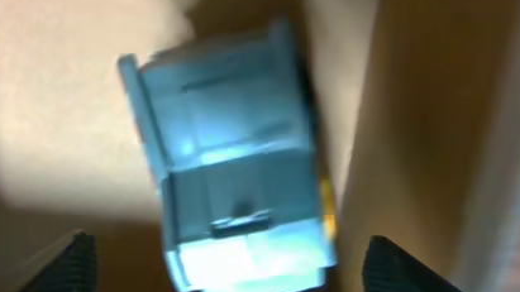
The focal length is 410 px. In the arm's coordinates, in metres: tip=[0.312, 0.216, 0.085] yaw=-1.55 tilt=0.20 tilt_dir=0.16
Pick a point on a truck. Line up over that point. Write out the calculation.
Truck: pixel (228, 164)
Going straight down, the gripper lands at: (225, 230)
Offset right in the image ~ 0.000 m
Offset up in the image ~ 0.015 m
Image right, in the arm's axes = (cos(yaw), sin(yaw)) = (cos(-1.55), sin(-1.55)) = (0.021, -1.000)
Image up, in the arm's axes = (-sin(yaw), cos(yaw)) = (1.000, 0.021)
Move = offset right * image right + offset up * image up = 0.000 * (0.021, -1.000) + 0.015 * (1.000, 0.021) = (0.015, 0.000) m
Goal = tip + move = (0.312, 0.216) + (0.015, 0.000) = (0.327, 0.216) m
Distance to move = sqrt(0.015**2 + 0.000**2) = 0.015 m
Lined up before the move (within 0.02 m)? 0.015 < 0.02, so yes
